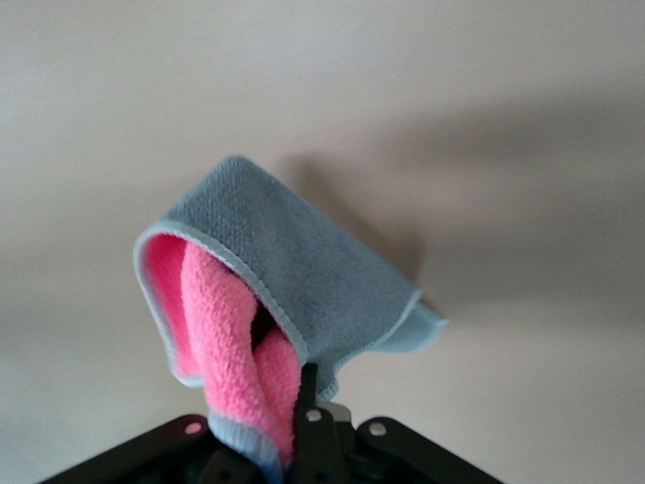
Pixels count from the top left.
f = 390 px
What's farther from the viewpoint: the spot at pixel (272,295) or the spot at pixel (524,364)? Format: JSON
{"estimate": "spot at pixel (524,364)"}
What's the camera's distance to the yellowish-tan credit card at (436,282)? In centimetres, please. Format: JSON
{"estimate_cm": null}
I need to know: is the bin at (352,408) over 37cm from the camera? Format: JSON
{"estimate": null}
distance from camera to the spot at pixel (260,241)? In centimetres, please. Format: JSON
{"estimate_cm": 14.8}
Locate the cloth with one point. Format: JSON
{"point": [282, 272]}
